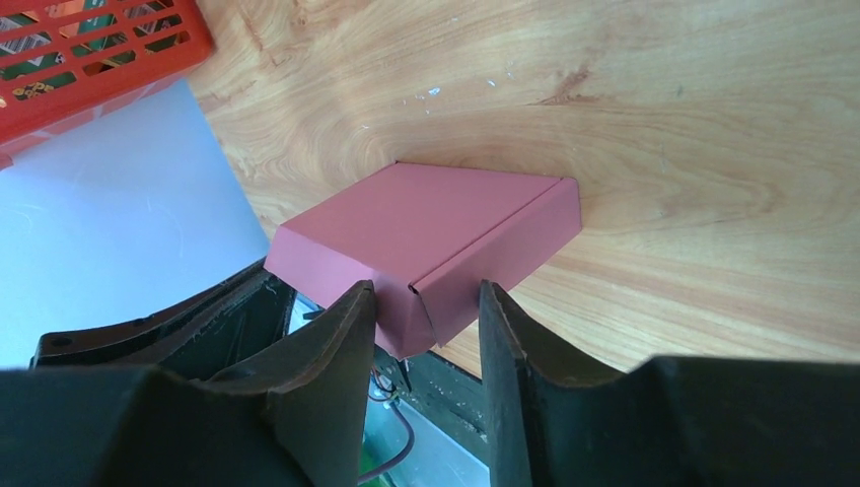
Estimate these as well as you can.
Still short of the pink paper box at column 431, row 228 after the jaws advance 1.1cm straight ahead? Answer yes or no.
yes

